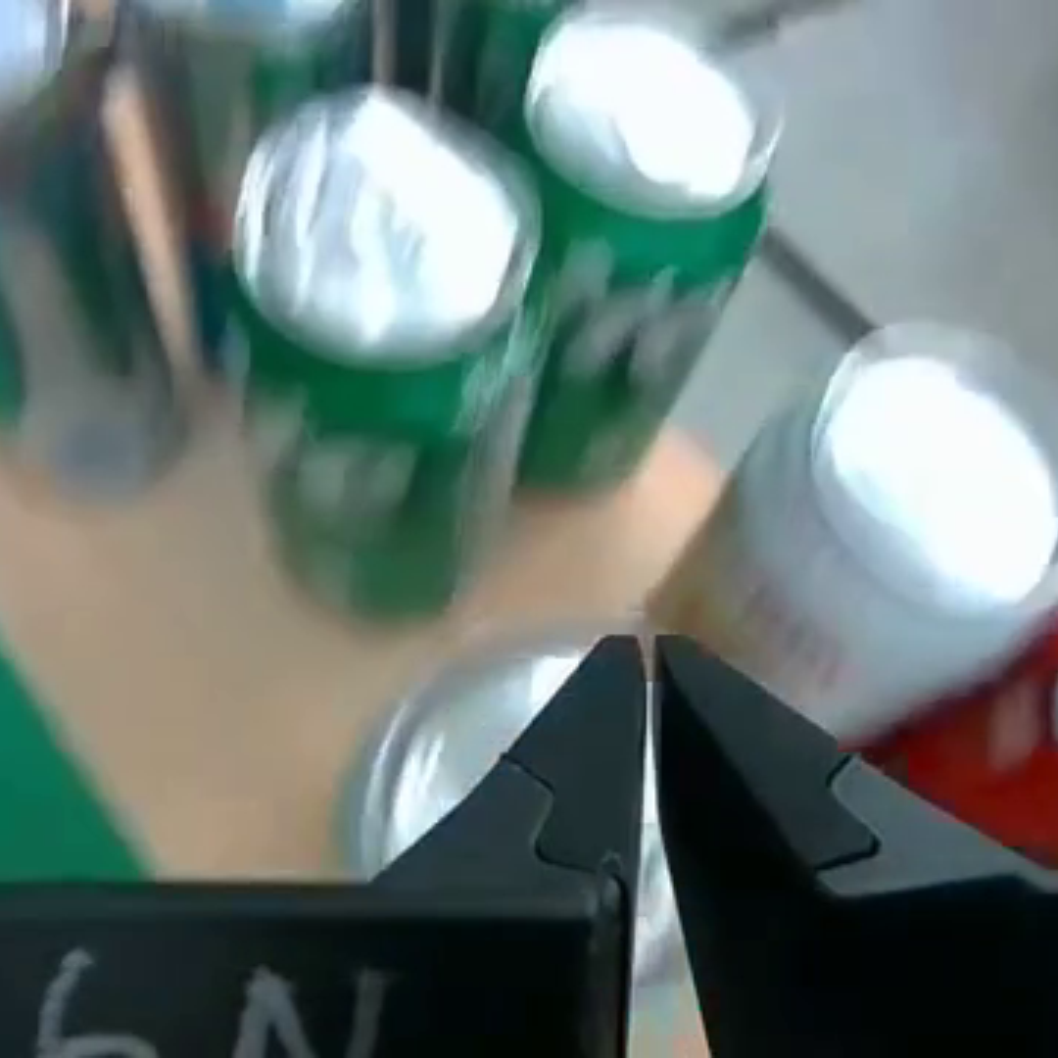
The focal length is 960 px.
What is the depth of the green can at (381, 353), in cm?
17.5
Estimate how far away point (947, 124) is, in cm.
200.7
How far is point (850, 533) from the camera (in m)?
0.166
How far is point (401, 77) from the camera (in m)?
0.228
